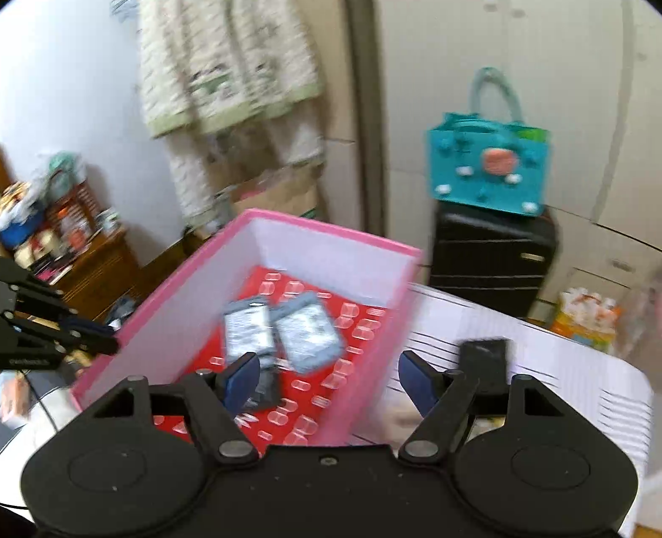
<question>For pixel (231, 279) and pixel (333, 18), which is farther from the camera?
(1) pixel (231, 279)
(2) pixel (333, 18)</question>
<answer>2</answer>
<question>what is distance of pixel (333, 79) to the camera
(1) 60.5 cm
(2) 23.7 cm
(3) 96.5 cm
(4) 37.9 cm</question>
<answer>3</answer>
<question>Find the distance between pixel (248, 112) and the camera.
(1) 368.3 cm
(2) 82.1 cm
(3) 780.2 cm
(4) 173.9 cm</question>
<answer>2</answer>
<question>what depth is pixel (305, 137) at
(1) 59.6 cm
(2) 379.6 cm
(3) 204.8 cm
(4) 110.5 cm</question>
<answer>4</answer>
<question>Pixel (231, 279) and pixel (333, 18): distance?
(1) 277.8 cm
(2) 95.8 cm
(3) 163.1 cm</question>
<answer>2</answer>
